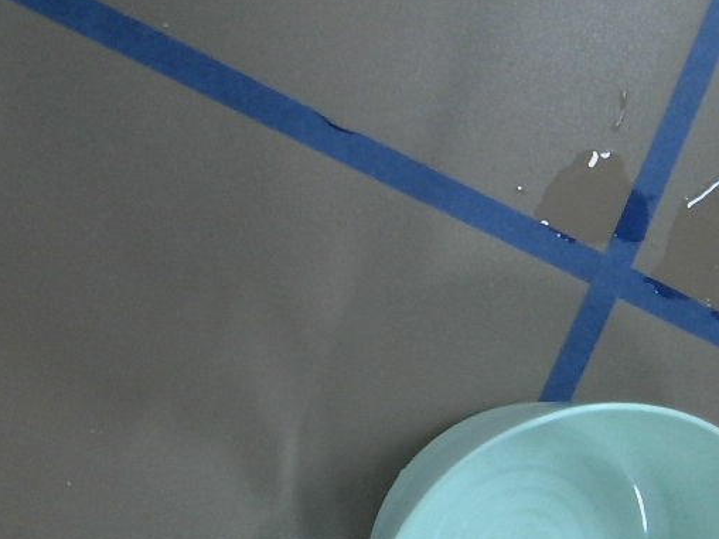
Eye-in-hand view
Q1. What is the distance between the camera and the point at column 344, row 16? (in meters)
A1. around 0.184 meters

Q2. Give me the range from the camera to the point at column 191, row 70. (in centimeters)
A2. around 17.7 centimeters

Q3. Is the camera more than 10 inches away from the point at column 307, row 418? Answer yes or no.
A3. no

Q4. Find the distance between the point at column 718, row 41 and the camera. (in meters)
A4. around 0.205 meters

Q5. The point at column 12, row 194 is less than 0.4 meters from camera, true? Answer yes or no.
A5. yes

